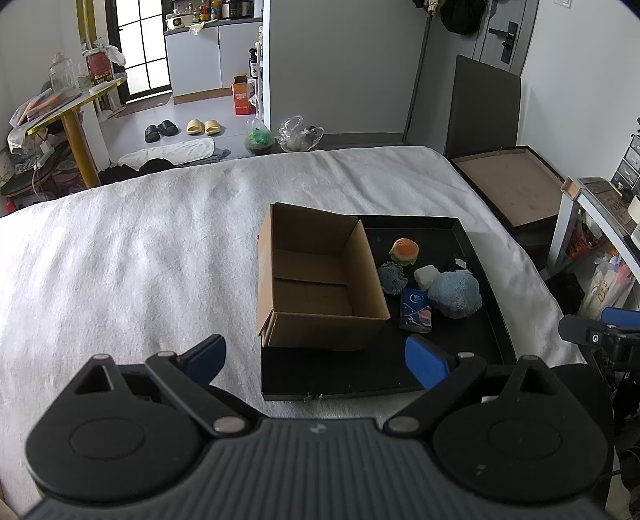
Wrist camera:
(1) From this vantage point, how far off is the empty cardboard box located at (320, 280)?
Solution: 44 cm
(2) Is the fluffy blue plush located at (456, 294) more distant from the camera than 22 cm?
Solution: yes
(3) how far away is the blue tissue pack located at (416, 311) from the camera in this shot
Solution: 42 cm
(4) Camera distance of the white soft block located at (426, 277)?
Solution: 46 cm
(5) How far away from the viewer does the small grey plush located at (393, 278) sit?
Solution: 46 cm
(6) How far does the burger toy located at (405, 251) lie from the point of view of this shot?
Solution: 49 cm
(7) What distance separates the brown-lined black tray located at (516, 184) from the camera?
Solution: 71 cm
